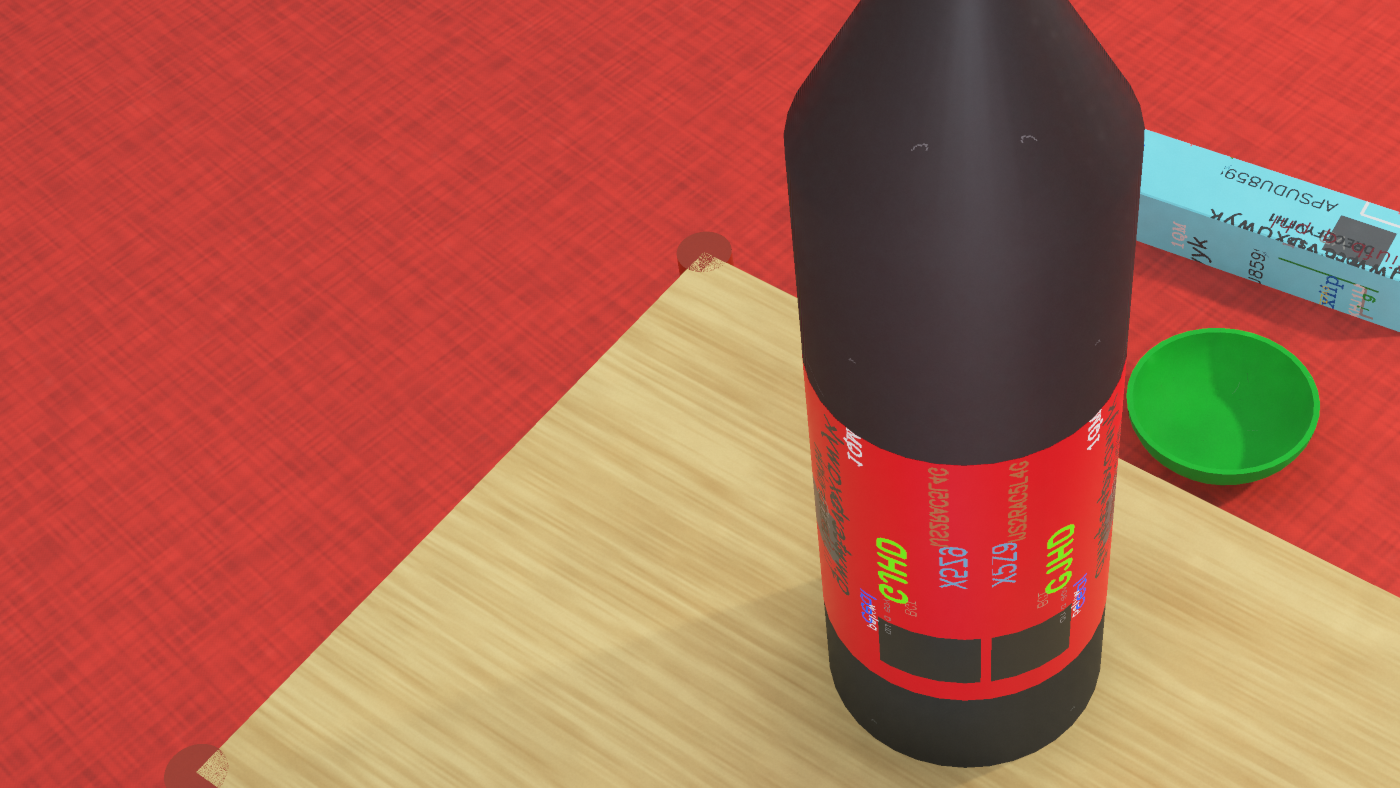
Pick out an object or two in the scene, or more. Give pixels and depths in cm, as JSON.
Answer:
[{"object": "bowl", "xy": [1222, 405], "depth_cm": 116.0}]

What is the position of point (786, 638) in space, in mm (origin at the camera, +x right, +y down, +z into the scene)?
(28, 80, 737)

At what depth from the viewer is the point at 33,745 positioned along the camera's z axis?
1.099m

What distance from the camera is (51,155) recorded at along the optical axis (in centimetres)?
137.0

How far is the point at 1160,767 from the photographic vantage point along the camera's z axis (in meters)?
0.695

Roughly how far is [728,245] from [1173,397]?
393 mm

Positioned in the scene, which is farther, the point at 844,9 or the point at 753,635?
the point at 844,9

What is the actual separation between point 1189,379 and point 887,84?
2.259 ft

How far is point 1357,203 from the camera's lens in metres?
1.194

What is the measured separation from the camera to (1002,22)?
1.645 ft

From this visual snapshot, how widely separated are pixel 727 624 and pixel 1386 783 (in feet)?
0.699

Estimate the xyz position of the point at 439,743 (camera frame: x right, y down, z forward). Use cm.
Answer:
(-8.4, 11.3, 72.4)

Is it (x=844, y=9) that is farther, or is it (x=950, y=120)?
(x=844, y=9)

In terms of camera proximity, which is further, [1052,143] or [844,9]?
[844,9]

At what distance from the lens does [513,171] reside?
4.343ft

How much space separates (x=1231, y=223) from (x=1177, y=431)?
12.4cm

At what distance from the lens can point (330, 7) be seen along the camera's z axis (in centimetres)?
143.5

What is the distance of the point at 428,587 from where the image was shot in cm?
76.4
